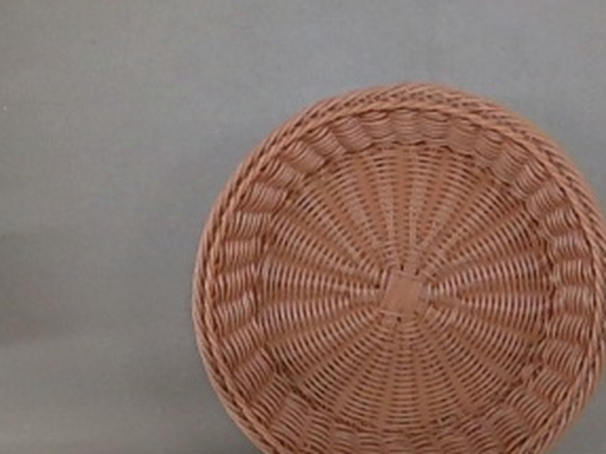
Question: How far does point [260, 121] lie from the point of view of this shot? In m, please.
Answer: 0.617 metres

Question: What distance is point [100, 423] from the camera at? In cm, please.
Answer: 63.8 centimetres

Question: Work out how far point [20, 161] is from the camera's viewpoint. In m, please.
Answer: 0.634 metres

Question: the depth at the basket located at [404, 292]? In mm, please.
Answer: 598 millimetres

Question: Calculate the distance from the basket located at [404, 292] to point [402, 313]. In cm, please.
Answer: 1.6 centimetres

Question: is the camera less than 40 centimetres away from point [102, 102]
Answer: no

